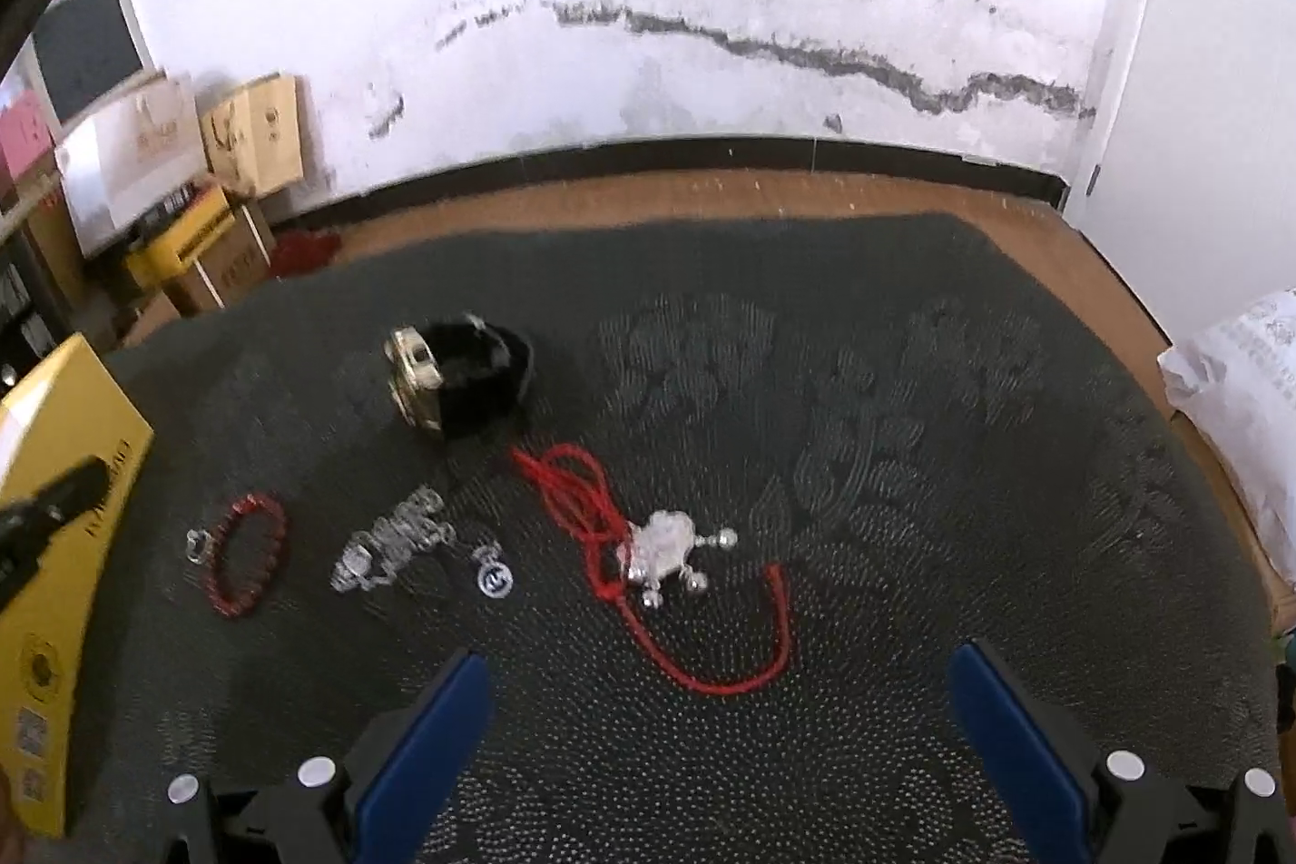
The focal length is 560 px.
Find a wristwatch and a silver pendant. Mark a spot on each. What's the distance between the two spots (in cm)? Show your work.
Wristwatch: at (460, 374), depth ≈ 21.3 cm
Silver pendant: at (657, 550), depth ≈ 20.1 cm
Offset across the image ≈ 11.3 cm
Depth offset = 21.3 - 20.1 = 1.2 cm
Total distance = sqrt(offset across the image^2 + depth offset^2) = sqrt(11.3^2 + 1.2^2) = 11.4 cm
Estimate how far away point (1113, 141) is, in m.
1.01
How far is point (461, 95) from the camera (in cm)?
105.6
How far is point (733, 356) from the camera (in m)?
0.27
